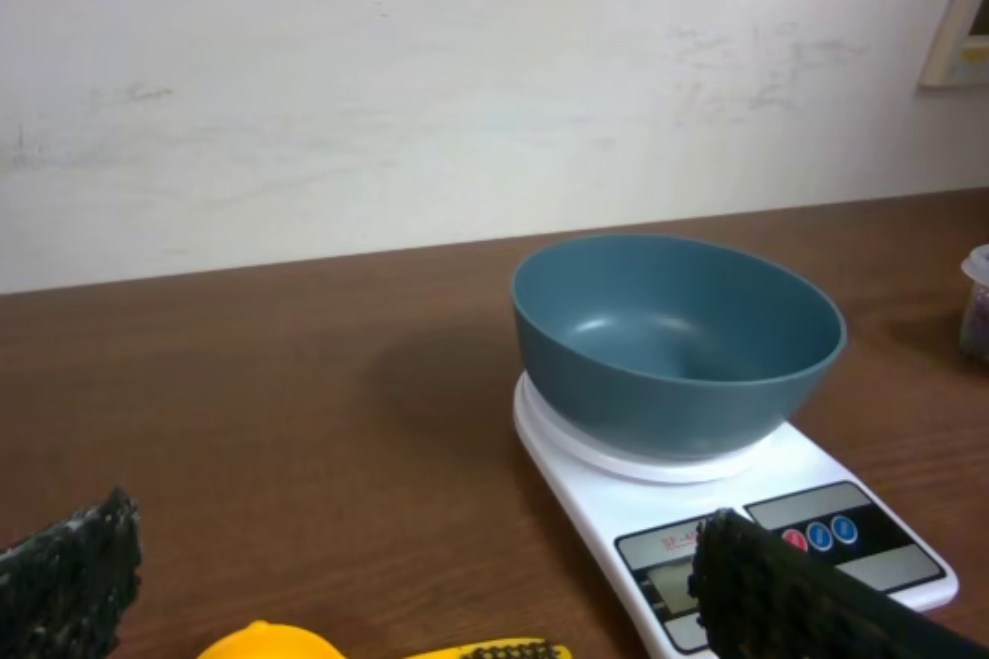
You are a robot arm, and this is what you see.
Relative to the gripper, is the bowl at (682, 337) on the left?
No
Side offset from my fingertips to the yellow scoop at (271, 634)?
Left by 0.059m
What is the forward (approach-axis) distance from the jaw tips to the scale at (638, 500)?
About 0.162m
Compared with the jaws, is the scale at (638, 500) on the left or the right?
Right
How far is the bowl at (682, 337) in front of your fingers, counting only the gripper's forward direction?
About 0.275m
